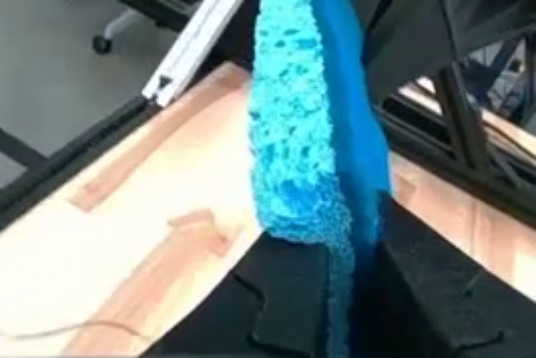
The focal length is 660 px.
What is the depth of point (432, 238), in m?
0.085
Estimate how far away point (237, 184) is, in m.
0.428
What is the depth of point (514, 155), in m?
0.588
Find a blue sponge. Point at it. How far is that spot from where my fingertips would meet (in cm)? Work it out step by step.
Where the fingertips would meet: pixel (350, 227), depth ~ 10.9 cm
Blue sponge: pixel (320, 175), depth ~ 8.8 cm
Ahead = object depth - fingertip depth = 8.8 - 10.9 = -2.1 cm
Right of the fingertips ~ -0.6 cm
Down from the fingertips ~ -1.1 cm
Distance = sqrt(ahead**2 + right**2 + down**2) = sqrt((-2.1)**2 + (-0.6)**2 + (-1.1)**2) = 2.4 cm
